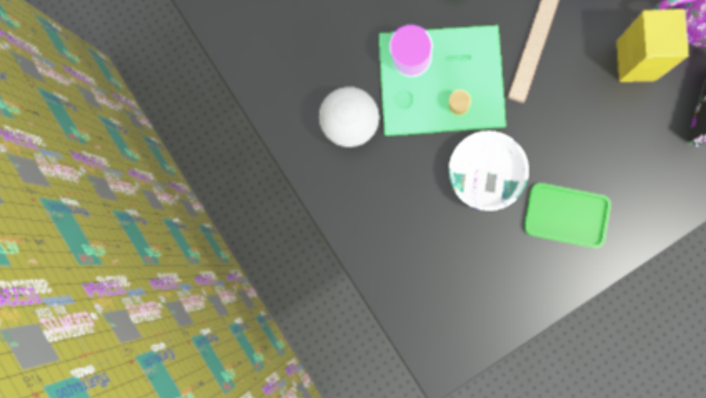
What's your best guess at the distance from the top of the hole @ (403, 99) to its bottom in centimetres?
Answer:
0.6 cm
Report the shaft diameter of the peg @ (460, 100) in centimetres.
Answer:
2.5 cm
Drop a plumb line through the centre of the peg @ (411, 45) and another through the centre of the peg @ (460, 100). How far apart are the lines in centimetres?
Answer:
8.5 cm
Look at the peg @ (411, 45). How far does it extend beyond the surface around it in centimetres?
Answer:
5.0 cm
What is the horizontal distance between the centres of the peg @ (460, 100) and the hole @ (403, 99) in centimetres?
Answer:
6.9 cm
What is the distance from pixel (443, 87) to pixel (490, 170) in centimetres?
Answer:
11.9 cm
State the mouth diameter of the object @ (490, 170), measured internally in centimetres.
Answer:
8.9 cm
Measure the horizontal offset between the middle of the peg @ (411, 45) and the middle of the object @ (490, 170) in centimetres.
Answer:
17.3 cm
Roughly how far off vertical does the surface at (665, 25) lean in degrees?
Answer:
90 deg
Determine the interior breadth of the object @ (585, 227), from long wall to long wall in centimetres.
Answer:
5.8 cm
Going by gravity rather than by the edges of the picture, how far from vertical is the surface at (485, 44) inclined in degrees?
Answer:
90 deg
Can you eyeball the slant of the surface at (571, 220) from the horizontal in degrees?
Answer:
0 deg
